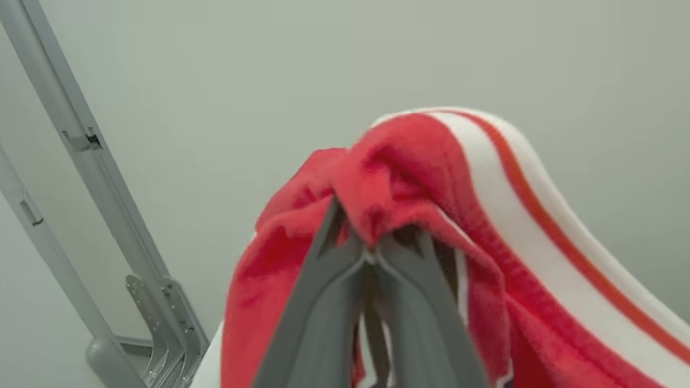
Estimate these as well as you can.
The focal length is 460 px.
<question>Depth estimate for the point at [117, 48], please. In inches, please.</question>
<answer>about 23 in</answer>
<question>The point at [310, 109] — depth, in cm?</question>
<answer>about 55 cm</answer>
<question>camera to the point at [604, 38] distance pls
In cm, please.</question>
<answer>about 43 cm</answer>
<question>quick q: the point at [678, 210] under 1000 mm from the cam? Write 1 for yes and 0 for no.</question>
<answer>1</answer>
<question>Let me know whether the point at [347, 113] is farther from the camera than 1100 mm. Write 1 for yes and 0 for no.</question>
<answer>0</answer>
